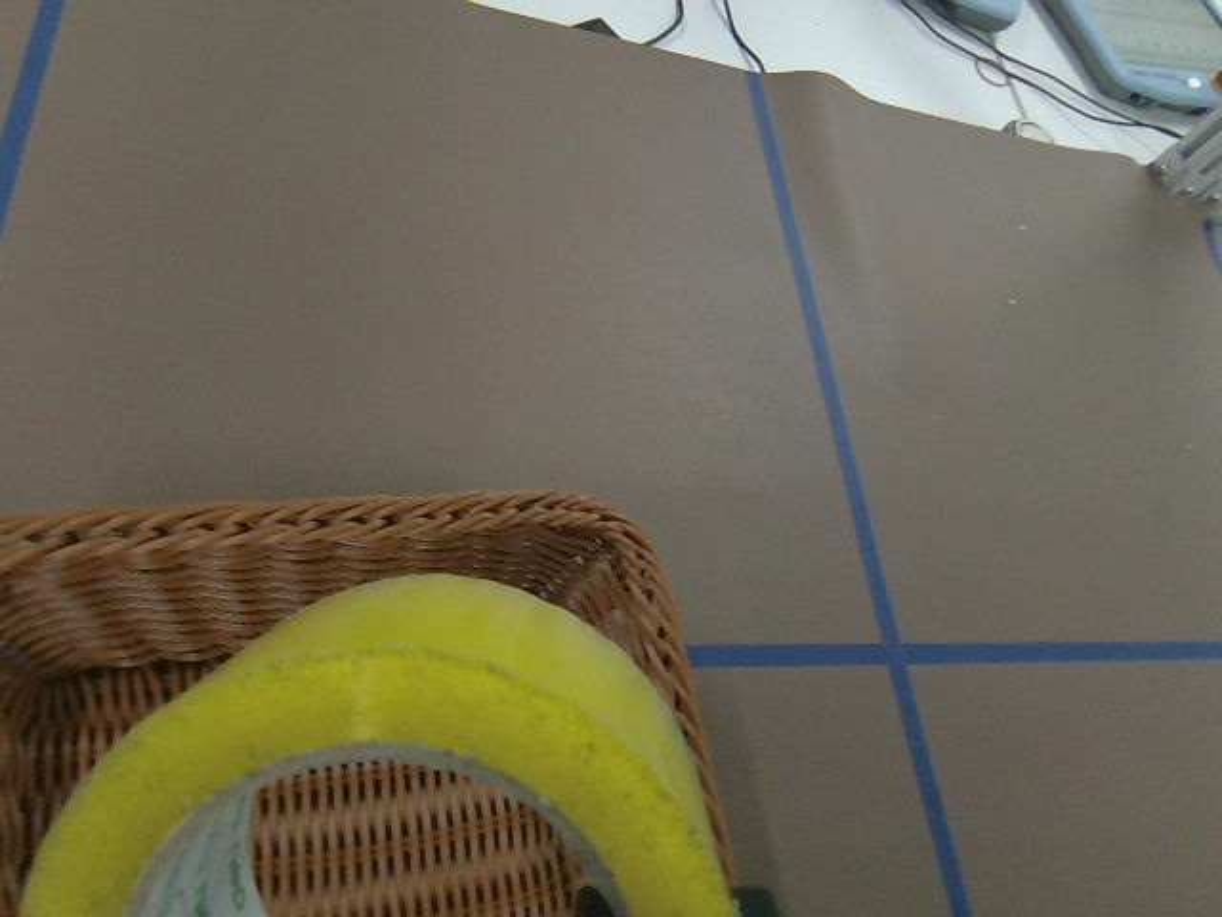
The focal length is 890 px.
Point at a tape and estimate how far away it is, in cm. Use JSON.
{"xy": [472, 677], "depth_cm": 11.4}
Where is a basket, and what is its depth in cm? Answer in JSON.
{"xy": [125, 602], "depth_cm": 28.4}
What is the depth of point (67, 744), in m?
0.288
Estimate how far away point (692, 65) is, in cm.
57.7
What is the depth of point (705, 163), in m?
0.537
